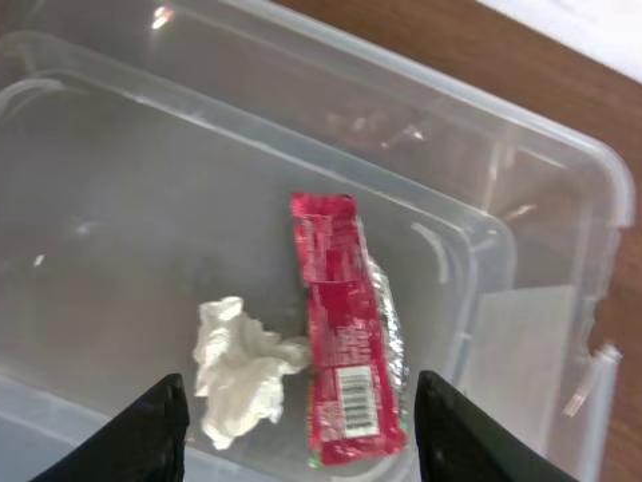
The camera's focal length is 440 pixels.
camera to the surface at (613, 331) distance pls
270 mm
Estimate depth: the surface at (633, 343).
270 mm
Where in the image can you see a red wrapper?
(336, 328)
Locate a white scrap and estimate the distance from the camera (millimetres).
(237, 375), 186 mm
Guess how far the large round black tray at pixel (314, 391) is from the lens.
I don't see any large round black tray in this image.
